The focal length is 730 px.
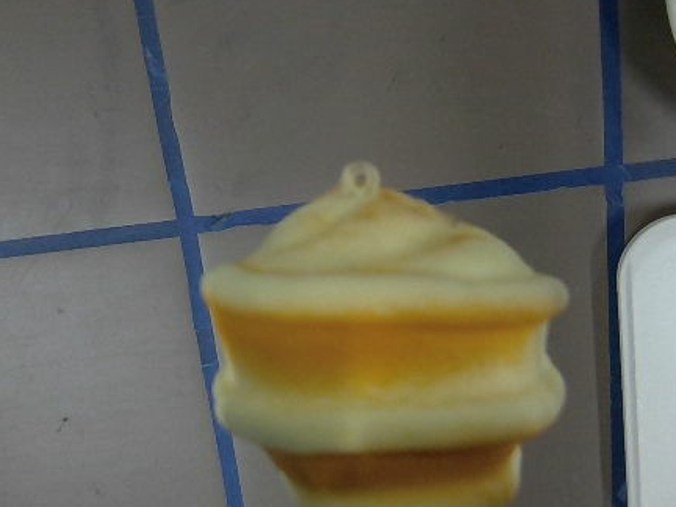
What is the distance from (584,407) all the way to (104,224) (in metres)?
0.30

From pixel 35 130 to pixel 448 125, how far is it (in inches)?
8.77

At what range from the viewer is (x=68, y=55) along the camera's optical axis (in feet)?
1.23

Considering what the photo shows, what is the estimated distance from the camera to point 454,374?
0.12m

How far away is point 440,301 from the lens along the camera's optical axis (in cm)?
12.1

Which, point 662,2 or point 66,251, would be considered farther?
point 66,251

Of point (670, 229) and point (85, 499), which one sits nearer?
point (670, 229)

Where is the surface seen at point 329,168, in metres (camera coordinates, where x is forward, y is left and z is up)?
(0.396, 0.005, 0.047)

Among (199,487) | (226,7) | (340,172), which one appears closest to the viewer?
(226,7)

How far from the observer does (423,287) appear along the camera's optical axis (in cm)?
12.2

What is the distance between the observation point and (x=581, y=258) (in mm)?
414

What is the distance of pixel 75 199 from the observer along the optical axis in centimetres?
39.9

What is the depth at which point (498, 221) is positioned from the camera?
1.334 ft

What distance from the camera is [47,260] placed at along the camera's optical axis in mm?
409

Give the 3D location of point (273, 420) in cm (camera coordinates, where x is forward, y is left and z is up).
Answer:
(12.4, 1.1, -2.8)

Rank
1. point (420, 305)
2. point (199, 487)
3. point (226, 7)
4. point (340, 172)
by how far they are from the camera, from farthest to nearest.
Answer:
1. point (199, 487)
2. point (340, 172)
3. point (226, 7)
4. point (420, 305)

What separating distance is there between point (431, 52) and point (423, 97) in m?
0.02

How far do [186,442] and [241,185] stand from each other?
16.4 cm

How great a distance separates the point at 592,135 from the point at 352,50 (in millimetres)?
137

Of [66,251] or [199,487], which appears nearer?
[66,251]

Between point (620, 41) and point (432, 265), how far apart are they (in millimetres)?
308

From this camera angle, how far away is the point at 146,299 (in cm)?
41.7

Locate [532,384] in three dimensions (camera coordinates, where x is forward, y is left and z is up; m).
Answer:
(0.125, -0.033, -0.022)
